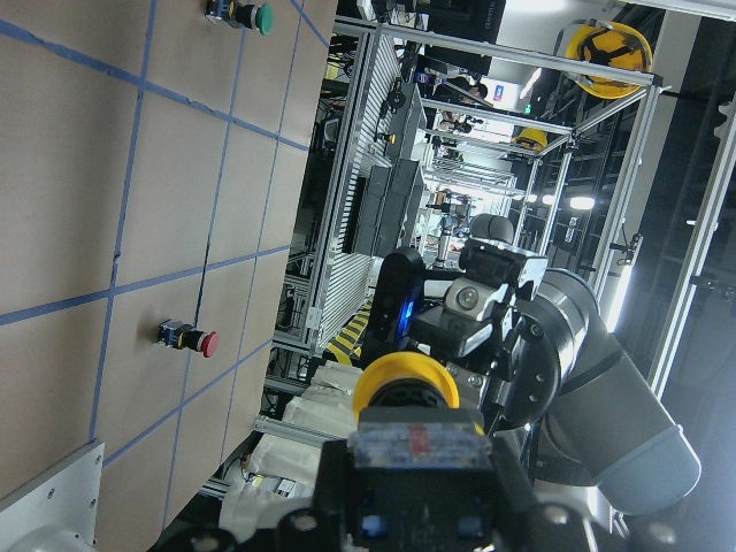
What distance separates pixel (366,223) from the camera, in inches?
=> about 94.2 inches
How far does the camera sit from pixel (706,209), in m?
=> about 1.173 meters
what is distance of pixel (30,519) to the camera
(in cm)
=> about 56.3 centimeters
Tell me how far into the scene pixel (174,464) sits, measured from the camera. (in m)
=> about 0.935 meters
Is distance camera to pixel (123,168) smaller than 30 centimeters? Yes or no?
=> no
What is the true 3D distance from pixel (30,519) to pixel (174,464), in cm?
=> about 37.9 centimeters
